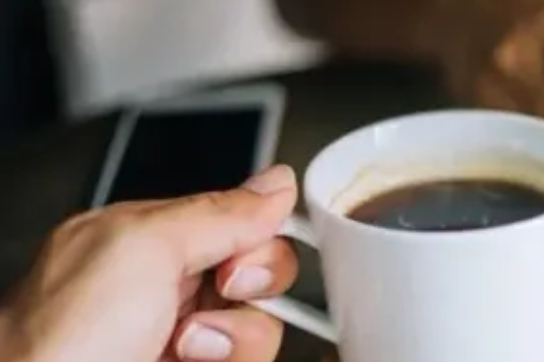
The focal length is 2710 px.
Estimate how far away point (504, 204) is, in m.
0.85
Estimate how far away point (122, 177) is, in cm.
100.5
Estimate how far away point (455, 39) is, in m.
1.04
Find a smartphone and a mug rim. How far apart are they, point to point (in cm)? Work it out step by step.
Smartphone: at (190, 144), depth ~ 102.8 cm
Mug rim: at (473, 233), depth ~ 79.5 cm
Gap in the image plane ~ 12.3 cm
Depth gap = 102.8 - 79.5 = 23.3 cm
Straight-line distance = sqrt(gap in the image plane**2 + depth gap**2) = sqrt(12.3**2 + 23.3**2) = 26.3 cm
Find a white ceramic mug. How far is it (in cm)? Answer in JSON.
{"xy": [452, 277], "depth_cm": 80.0}
